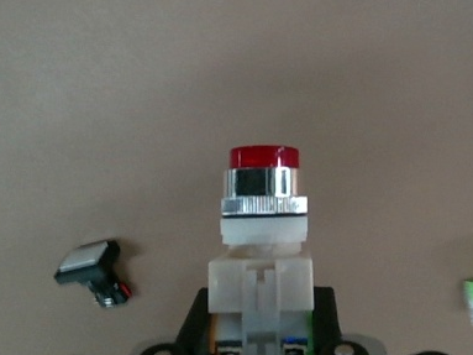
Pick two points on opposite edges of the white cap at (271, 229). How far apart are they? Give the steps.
Actual size: about 2.5 cm
Edge pixels: (222, 231), (306, 229)
Size in the image = sqrt((306 - 222)^2 + (231 - 229)^2) = 84 px
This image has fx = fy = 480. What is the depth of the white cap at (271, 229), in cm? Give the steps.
Distance = focal length * actual size / size in the image = 480 * 2.5 / 84 = 14.3 cm
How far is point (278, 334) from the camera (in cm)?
14.0
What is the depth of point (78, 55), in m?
0.38
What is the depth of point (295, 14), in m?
0.34
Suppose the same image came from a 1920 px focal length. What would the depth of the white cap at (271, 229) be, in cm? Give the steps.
Distance = focal length * actual size / size in the image = 1920 * 2.5 / 84 = 57.1 cm
